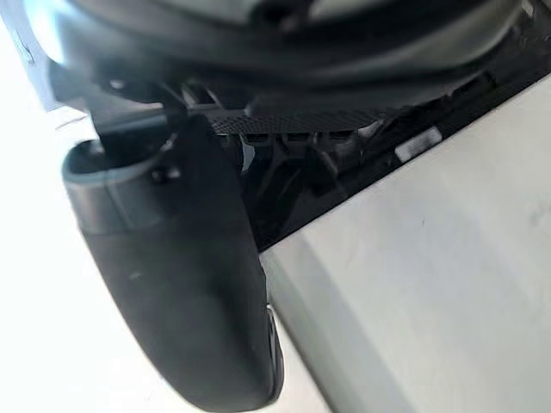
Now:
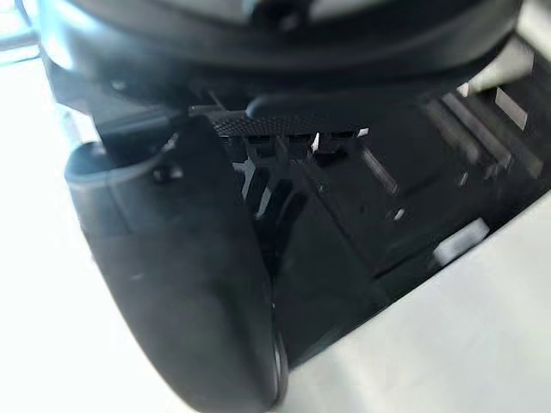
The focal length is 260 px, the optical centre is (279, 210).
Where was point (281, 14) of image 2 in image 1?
on the gripper
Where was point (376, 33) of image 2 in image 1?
on the gripper
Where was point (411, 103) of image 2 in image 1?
on the gripper
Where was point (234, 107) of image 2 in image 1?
on the gripper
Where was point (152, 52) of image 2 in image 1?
on the gripper
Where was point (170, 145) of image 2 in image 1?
on the gripper
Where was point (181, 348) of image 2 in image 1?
on the gripper
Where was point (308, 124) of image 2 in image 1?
on the gripper
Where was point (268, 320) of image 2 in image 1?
on the gripper
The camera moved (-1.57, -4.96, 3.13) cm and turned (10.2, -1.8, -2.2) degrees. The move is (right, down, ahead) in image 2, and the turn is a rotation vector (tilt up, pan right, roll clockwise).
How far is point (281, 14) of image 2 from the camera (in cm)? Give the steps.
Same point in image 1: it moves with the camera, so can't triangulate
Depth: about 4.0 cm
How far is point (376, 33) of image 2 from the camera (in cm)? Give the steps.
Same point in image 1: it moves with the camera, so can't triangulate
Depth: about 4.1 cm
